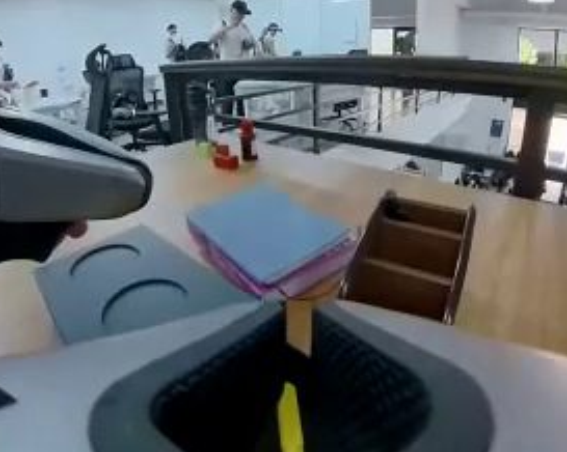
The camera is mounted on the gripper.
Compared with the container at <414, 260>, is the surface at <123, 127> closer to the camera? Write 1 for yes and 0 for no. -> 0
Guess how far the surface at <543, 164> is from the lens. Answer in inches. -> 23.1 inches
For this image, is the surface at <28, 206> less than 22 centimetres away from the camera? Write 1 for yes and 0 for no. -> 1
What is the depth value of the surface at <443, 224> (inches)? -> 13.0 inches
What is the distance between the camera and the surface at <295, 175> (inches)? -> 29.0 inches
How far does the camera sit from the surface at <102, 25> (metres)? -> 4.682 metres
